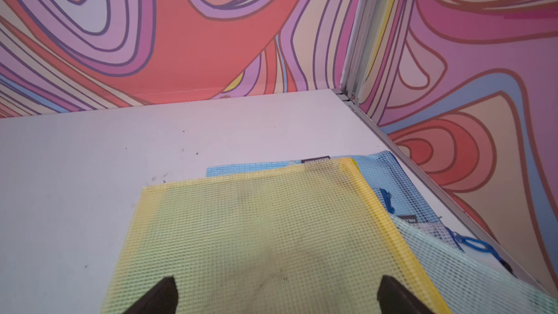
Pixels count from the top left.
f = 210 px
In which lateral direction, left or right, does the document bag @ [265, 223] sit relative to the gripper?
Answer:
left
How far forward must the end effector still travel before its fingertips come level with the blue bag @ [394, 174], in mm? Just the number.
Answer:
175
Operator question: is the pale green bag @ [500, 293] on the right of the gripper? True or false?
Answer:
true
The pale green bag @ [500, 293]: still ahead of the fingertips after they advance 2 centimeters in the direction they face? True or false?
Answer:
true
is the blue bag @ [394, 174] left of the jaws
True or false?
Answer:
false
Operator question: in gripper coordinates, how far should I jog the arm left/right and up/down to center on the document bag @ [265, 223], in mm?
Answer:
21 left, then 53 down
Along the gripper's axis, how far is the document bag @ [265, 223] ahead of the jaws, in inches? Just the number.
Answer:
4.1
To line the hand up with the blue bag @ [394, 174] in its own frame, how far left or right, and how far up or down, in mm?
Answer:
136 right, then 39 down
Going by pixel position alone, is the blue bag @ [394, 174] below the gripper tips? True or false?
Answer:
false
